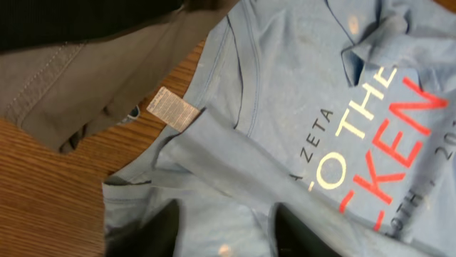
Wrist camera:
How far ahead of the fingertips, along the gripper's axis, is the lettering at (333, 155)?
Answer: 137 mm.
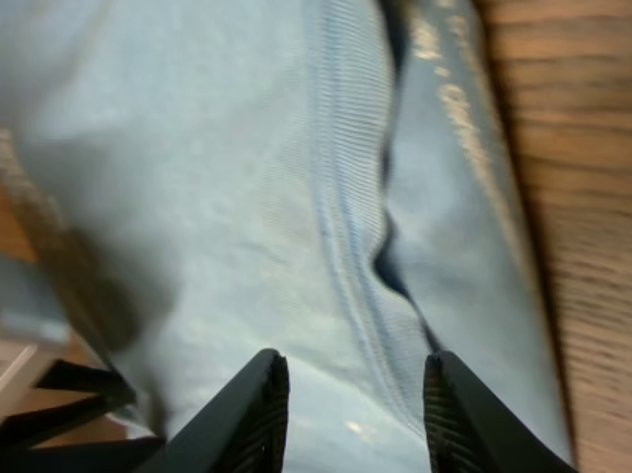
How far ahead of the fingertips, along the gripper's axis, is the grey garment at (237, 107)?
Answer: 84 mm.
